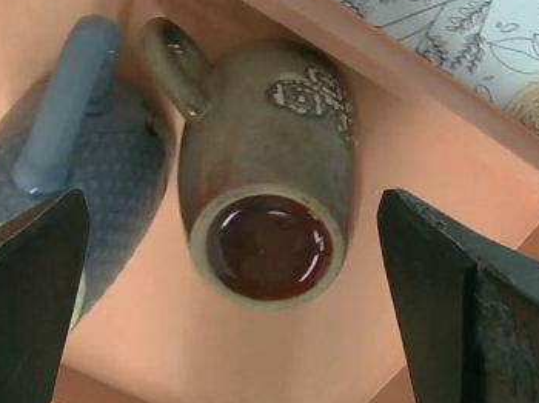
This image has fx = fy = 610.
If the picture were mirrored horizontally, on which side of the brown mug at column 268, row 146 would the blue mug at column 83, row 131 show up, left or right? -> Right.
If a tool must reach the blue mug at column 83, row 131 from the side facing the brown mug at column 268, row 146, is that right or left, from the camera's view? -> Right.
